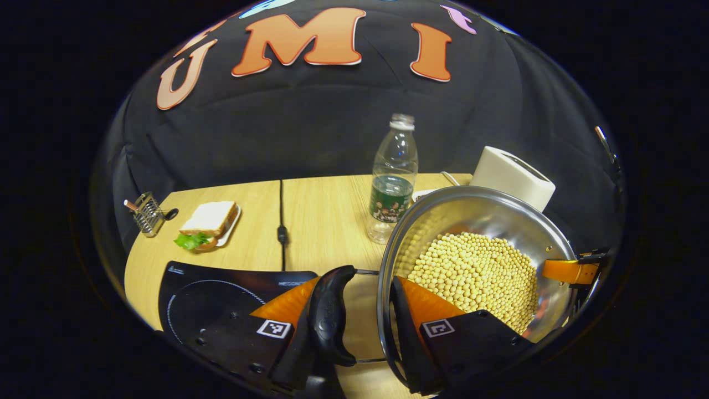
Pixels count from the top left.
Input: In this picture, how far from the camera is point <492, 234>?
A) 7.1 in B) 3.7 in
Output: A
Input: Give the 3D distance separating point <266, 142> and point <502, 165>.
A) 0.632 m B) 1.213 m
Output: A
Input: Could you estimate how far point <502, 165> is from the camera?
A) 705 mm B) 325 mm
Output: B
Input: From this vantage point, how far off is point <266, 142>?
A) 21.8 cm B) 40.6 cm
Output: B
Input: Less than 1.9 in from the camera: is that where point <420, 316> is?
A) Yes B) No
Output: B
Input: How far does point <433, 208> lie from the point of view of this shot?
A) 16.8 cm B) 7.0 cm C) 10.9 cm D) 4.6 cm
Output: A
